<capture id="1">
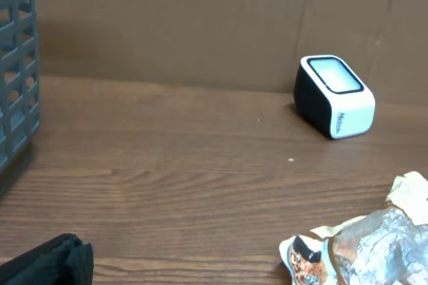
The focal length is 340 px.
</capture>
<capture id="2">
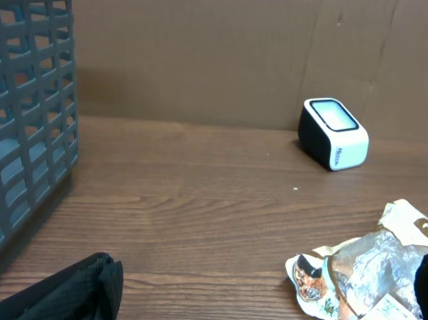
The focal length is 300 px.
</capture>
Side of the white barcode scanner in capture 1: right.
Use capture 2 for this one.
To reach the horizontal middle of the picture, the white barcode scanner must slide left.
